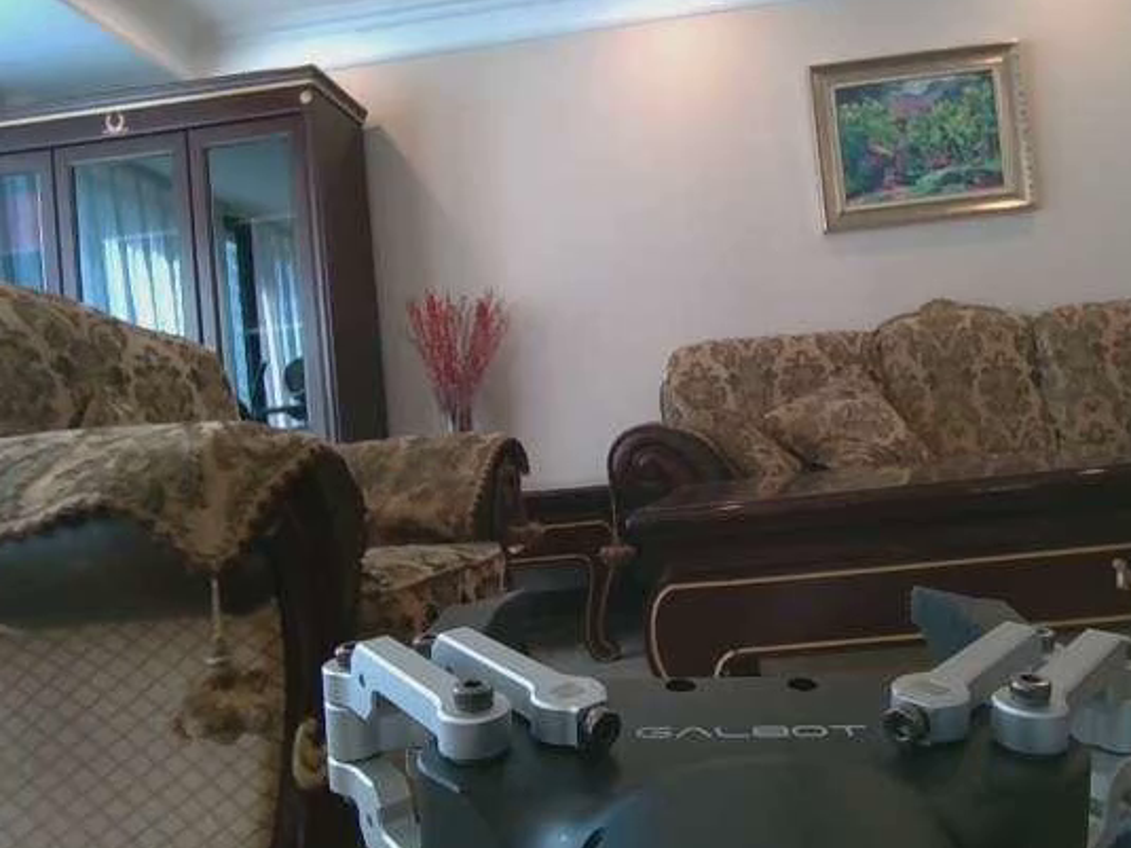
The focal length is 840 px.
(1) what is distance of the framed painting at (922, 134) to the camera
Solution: It's roughly 317.7 cm from the lens.
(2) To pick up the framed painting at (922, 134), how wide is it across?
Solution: I'd put it at 78.4 cm.
